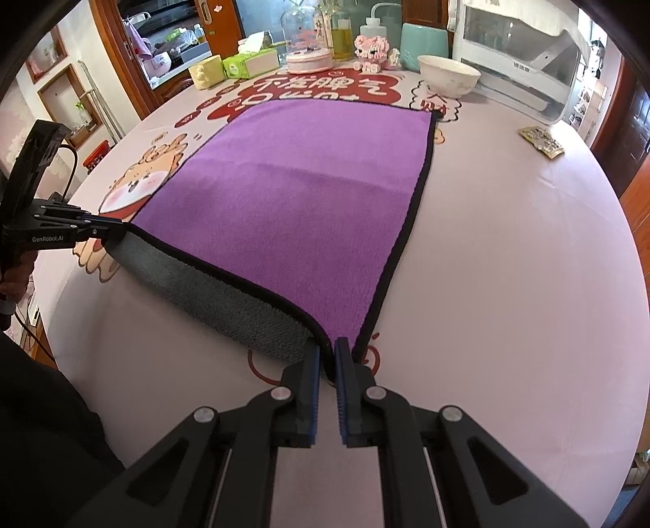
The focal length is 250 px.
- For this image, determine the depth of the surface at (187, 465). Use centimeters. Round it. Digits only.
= 4
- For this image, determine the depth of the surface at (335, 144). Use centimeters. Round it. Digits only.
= 24
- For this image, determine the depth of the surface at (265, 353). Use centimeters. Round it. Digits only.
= 14
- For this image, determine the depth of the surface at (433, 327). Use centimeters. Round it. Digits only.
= 15
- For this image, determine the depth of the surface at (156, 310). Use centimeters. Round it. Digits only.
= 18
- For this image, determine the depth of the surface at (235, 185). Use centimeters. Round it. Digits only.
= 23
